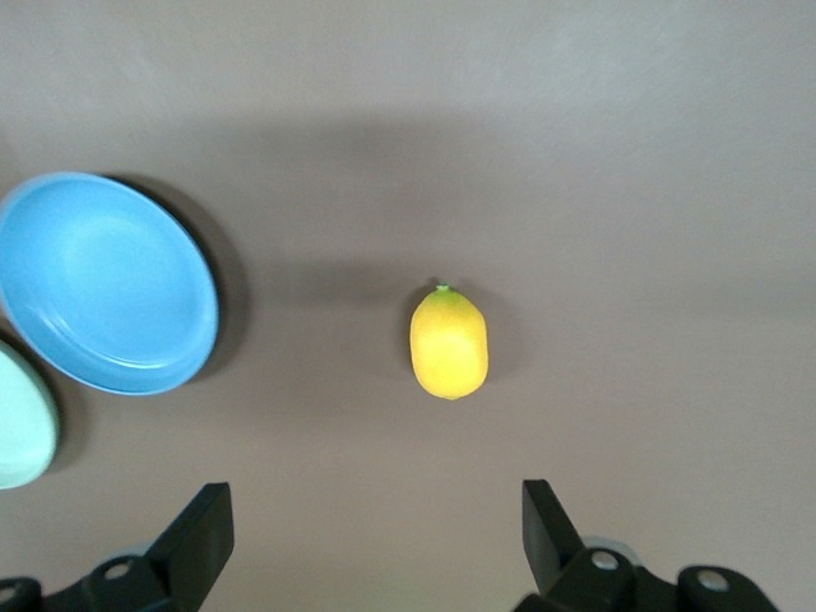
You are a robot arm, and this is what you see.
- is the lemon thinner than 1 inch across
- no
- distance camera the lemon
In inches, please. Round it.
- 14 inches
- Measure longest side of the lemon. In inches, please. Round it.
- 3 inches
